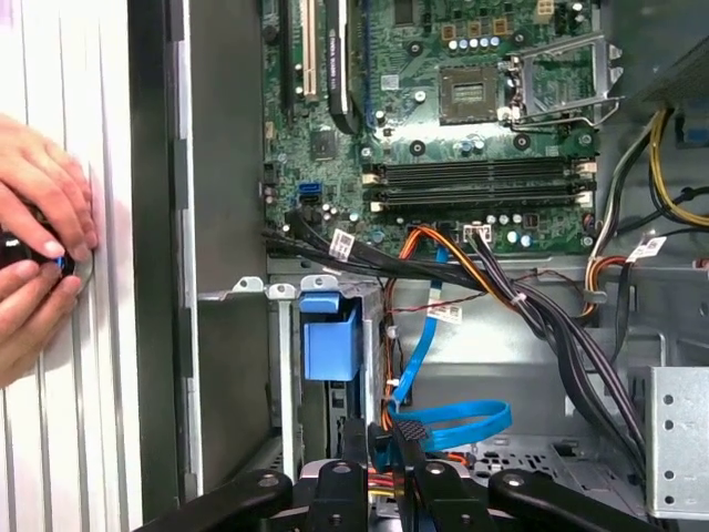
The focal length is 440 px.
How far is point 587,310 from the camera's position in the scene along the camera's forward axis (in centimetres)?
28.5

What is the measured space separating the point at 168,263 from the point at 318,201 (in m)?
0.160

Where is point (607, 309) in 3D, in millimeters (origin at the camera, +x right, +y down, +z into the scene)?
(163, 25, 279)

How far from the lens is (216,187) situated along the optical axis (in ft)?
0.860

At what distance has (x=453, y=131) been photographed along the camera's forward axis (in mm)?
326

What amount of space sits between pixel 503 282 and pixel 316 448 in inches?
5.80

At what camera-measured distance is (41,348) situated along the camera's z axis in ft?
1.242

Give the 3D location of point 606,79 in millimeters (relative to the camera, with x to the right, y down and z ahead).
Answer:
(167, -125, 284)

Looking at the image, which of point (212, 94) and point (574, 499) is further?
point (212, 94)

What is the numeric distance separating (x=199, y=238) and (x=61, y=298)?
0.204m

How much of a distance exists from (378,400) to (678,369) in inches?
5.23

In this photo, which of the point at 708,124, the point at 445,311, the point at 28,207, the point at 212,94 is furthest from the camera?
the point at 28,207

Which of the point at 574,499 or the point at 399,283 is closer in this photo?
the point at 574,499

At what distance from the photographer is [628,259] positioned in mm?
252

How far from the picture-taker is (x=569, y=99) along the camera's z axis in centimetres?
31.0

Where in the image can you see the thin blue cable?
[456,433]

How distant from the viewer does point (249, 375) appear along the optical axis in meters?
0.315

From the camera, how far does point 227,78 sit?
0.934ft
